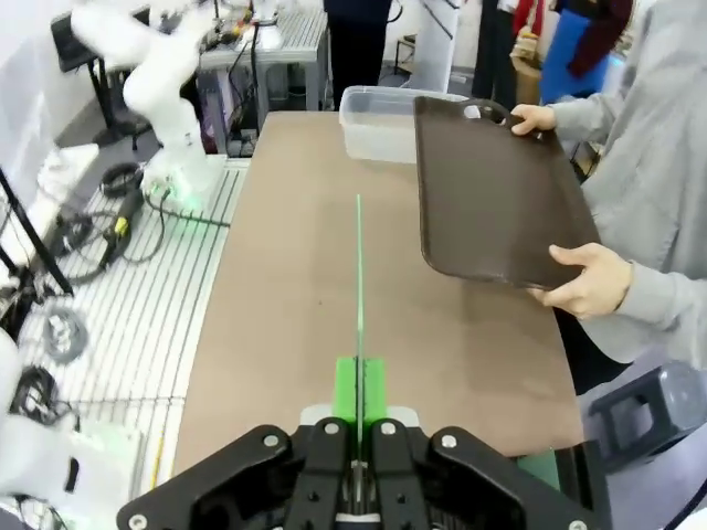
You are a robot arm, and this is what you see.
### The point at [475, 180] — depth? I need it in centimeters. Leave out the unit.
57.2

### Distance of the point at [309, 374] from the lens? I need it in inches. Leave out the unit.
21.9

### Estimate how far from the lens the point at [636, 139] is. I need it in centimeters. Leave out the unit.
46.5

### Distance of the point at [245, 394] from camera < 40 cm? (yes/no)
no

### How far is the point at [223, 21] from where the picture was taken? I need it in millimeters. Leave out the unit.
1921

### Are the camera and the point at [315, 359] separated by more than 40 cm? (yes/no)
yes

